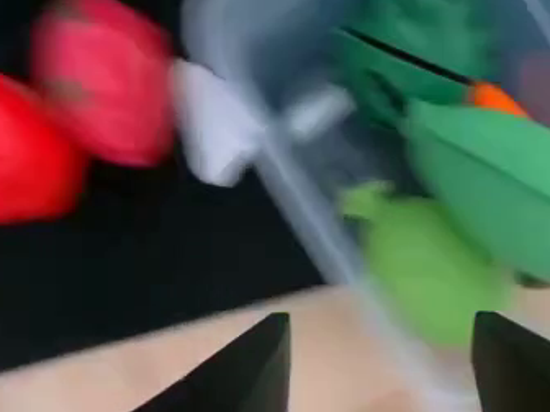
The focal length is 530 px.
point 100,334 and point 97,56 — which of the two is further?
point 100,334

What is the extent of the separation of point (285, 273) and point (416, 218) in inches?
2.75

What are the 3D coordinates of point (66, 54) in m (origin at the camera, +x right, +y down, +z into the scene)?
(-0.073, -0.053, 0.202)

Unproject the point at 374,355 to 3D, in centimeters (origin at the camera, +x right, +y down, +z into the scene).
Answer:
(4.7, 7.1, 24.3)

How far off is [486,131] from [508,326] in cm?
9.6

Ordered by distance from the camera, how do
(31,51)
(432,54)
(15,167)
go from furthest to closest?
(31,51), (15,167), (432,54)

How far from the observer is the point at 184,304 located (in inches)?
9.50

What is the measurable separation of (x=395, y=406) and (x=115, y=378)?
0.129m

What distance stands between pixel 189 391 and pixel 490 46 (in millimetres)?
166

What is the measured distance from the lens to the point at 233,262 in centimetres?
24.1

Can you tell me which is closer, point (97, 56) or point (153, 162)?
point (97, 56)

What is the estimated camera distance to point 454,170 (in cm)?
17.5

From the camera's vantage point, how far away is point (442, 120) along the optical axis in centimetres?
17.8

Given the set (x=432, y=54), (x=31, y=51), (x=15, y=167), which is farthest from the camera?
(x=31, y=51)

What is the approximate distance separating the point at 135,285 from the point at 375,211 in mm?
111

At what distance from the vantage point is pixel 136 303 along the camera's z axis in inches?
9.49

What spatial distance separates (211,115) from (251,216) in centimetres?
4.7

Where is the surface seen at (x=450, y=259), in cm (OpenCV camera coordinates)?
(6.7, 2.0, 19.4)

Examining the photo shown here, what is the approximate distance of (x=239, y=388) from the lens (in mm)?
71

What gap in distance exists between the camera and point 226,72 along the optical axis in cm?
16.1

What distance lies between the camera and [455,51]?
18.2cm

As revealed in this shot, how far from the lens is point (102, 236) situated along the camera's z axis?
24.1 cm
